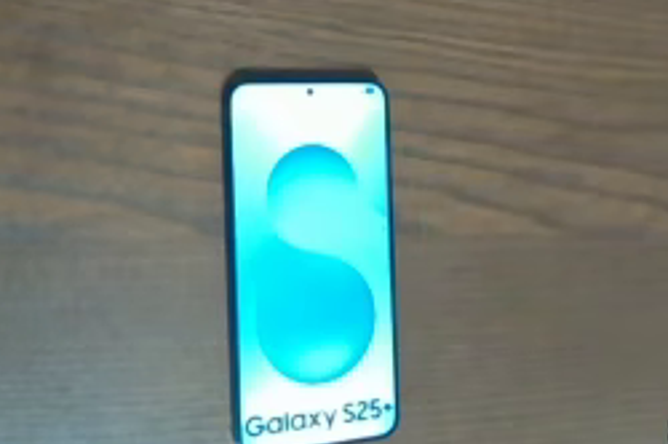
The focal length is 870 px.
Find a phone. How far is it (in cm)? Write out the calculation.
Location: (305, 153)
Edges: (227, 263), (393, 257)
Span in the image = √((393 - 227)² + (263 - 257)²) = 166 px
True span ≈ 7.5 cm
Distance = focal length · true span / span in the image = 870 · 7.5 / 166 = 39.3 cm
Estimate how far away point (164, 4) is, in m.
0.361
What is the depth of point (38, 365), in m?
0.338
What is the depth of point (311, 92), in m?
0.374
